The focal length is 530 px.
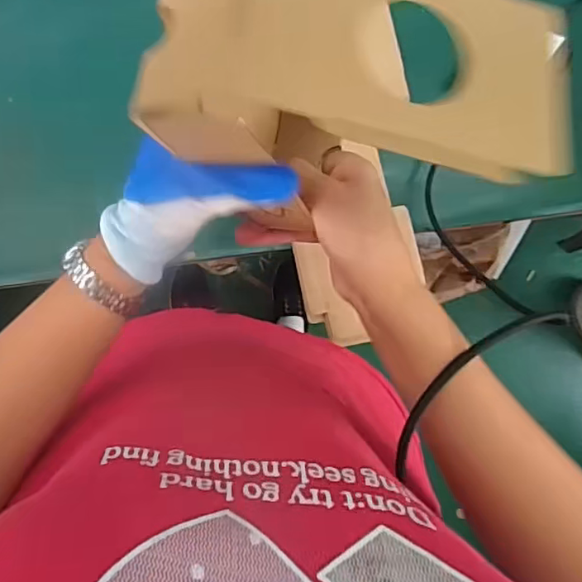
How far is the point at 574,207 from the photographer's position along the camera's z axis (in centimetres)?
58.9

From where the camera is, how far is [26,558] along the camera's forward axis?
0.205 m

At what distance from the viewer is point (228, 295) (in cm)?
131.2

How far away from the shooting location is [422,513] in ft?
0.866

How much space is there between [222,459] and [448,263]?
108.7 centimetres

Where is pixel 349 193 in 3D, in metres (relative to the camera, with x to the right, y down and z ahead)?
(0.033, -0.062, 0.322)

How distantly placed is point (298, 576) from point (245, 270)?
1096 millimetres

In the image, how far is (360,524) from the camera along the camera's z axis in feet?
0.817

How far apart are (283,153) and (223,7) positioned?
0.539ft

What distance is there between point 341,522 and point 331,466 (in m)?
0.031

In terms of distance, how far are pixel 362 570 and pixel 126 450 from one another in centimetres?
11.2

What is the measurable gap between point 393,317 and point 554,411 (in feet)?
4.187

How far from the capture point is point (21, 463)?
0.325 meters

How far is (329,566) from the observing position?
230 mm

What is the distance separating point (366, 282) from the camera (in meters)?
0.319

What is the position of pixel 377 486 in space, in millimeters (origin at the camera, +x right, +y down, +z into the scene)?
(36, 85, 271)

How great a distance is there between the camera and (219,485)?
0.253m

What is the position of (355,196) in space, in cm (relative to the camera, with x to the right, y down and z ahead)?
(3.6, -6.0, 32.0)
